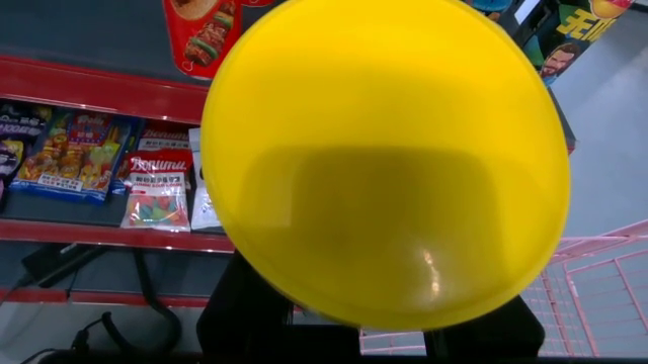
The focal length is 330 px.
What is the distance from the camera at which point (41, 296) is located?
0.914m

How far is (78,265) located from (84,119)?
1.560 feet

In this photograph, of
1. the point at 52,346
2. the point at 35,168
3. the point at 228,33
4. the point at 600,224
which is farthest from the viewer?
the point at 600,224

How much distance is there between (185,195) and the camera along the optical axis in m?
0.683

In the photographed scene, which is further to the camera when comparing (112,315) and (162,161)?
(112,315)

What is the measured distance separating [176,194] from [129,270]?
0.464 meters

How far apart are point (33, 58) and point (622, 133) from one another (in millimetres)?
2672

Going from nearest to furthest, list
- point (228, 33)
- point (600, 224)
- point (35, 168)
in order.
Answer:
point (228, 33)
point (35, 168)
point (600, 224)

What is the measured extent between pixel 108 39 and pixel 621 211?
228.4 centimetres

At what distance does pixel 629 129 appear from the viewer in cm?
204.0

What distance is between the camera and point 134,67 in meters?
0.322

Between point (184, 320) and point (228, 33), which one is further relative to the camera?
point (184, 320)

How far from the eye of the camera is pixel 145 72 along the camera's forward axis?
32.2cm

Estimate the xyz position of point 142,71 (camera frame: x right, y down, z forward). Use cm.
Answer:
(-18.0, -11.2, 32.2)

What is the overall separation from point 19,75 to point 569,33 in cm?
51.3

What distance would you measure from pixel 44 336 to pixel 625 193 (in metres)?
2.603

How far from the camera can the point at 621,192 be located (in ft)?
5.998

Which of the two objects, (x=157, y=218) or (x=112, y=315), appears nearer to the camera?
(x=157, y=218)

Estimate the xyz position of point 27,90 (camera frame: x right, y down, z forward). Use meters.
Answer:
(-0.282, -0.091, 0.311)

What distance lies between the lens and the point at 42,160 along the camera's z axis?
64.3 cm

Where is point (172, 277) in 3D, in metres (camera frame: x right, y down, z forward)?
(-0.462, 0.275, 0.994)

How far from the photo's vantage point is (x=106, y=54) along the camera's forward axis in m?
0.323

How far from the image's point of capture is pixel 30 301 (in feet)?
2.968
